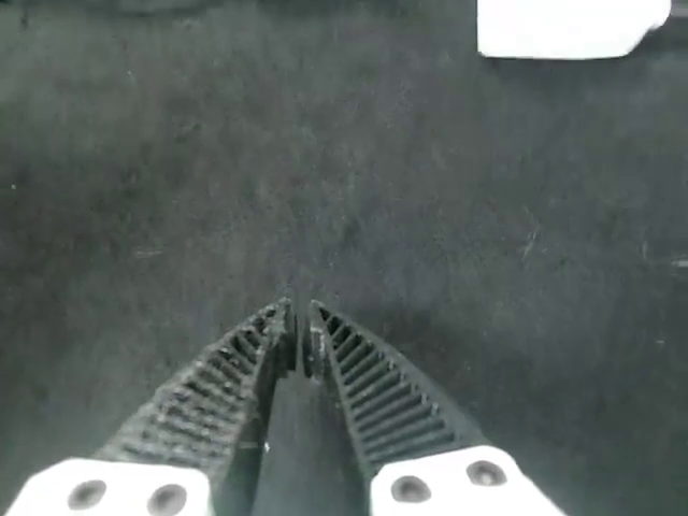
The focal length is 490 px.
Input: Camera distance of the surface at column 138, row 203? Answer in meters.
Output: about 0.155 meters
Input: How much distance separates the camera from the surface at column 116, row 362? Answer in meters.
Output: about 0.142 meters
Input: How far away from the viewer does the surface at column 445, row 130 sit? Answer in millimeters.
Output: about 155 millimeters
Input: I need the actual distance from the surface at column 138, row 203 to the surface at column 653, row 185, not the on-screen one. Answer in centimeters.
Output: about 15.7 centimeters
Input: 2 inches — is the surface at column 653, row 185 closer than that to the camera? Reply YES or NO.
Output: NO
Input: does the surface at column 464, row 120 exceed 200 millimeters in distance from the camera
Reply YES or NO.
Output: NO
